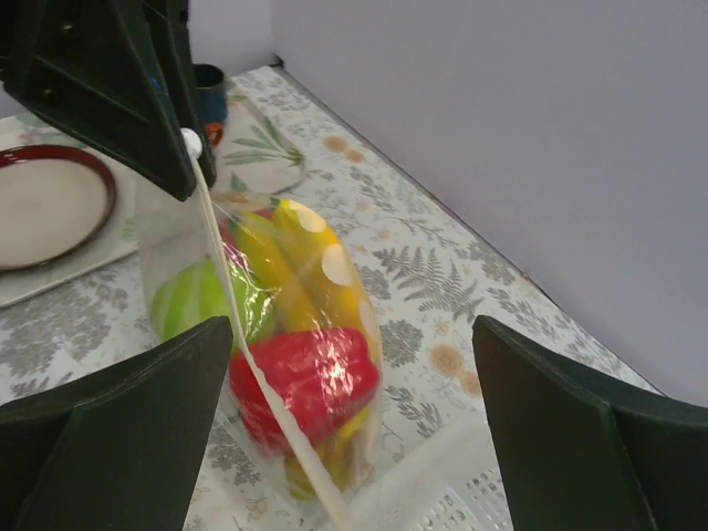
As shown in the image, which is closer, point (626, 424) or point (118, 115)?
point (626, 424)

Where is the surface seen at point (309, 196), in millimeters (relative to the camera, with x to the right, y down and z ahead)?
(-65, -107, 628)

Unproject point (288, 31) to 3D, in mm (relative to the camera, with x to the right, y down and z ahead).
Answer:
(-119, -429, 775)

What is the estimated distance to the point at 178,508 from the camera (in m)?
0.107

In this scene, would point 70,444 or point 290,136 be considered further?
point 290,136

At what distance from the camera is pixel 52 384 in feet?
1.416

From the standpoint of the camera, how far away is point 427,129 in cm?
63.7

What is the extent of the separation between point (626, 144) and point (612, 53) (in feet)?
0.296

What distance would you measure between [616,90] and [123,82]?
445 mm

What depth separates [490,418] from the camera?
5.12 inches

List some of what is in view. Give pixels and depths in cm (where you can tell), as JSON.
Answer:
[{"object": "yellow banana", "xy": [293, 260]}, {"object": "dark mug", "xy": [208, 89], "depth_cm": 60.5}, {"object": "bag", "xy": [299, 354]}]

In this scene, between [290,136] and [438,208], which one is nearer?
[438,208]

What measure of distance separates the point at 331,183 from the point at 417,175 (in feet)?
0.469

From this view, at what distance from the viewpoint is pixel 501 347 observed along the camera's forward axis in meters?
0.120

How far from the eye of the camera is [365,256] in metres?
0.582

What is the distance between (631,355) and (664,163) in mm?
252

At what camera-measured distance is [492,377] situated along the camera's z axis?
12.7 cm

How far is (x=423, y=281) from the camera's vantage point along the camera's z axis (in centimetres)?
57.2
